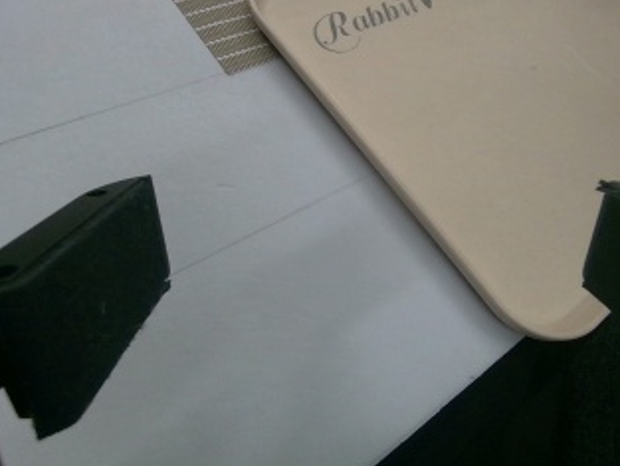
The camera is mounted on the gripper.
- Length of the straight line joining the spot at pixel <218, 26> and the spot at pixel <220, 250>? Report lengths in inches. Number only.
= 5.6
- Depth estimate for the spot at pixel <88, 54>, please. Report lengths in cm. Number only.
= 23.0
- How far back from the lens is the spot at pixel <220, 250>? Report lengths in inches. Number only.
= 7.5
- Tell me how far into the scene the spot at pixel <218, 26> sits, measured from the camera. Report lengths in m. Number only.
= 0.253
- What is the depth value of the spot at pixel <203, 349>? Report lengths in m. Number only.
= 0.170
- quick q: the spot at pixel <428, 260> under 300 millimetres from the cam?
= Yes
